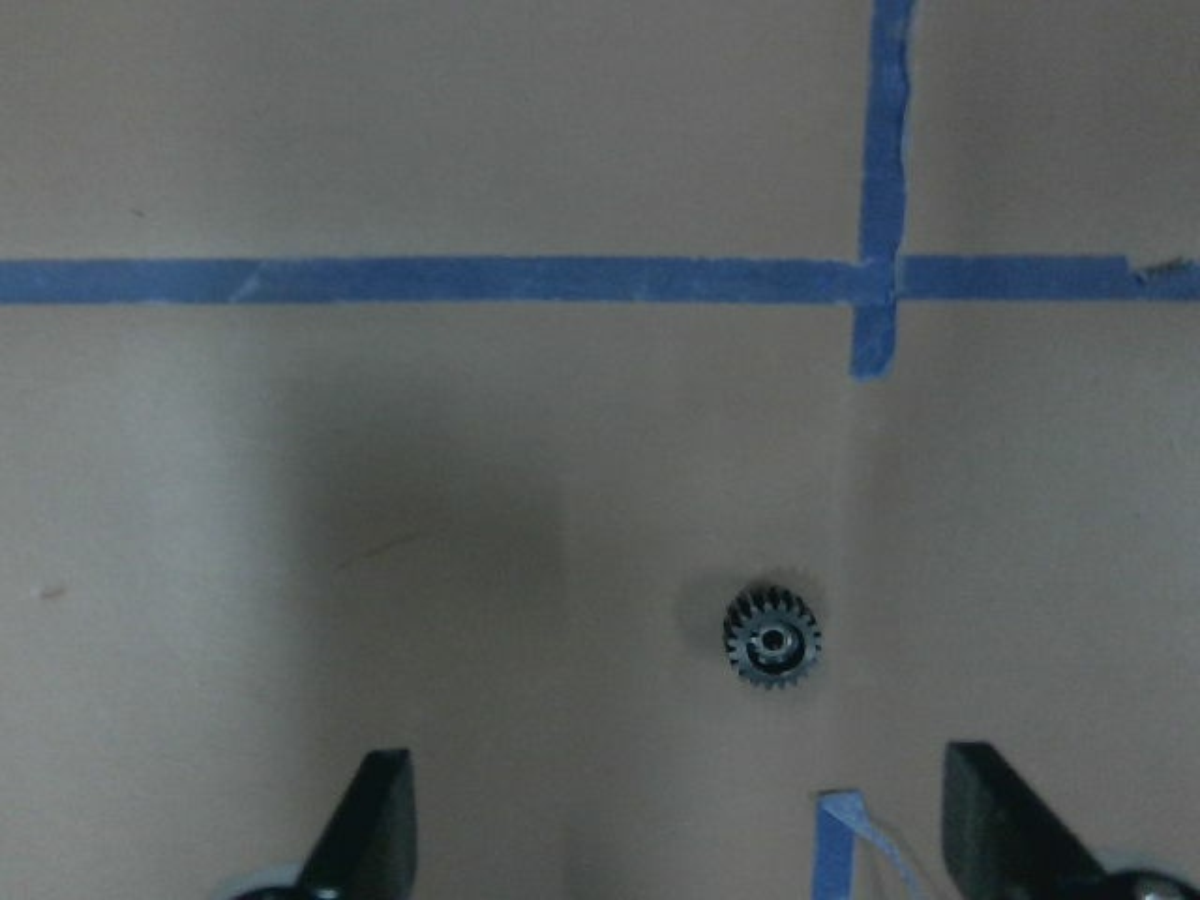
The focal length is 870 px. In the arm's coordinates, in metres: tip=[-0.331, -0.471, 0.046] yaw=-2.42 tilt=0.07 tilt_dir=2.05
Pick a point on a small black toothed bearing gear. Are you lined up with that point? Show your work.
Small black toothed bearing gear: at (773, 636)
Where the gripper would land: (660, 658)
Error right in the picture ≈ 0.026 m
Error up in the picture ≈ 0.007 m
Picture right, in the arm's axes = (cos(yaw), sin(yaw)) = (cos(-2.42), sin(-2.42)) = (-0.751, -0.661)
Picture up, in the arm's axes = (-sin(yaw), cos(yaw)) = (0.661, -0.751)
Move = error right × picture right + error up × picture up = 0.026 × (-0.751, -0.661) + 0.007 × (0.661, -0.751) = (-0.015, -0.022) m
New position = tip + move = (-0.331, -0.471) + (-0.015, -0.022) = (-0.346, -0.493) m
Length of the move = √((-0.015)² + (-0.022)²) = 0.027 m
Lined up (within 0.02 m)? 0.027 ≥ 0.02, so no
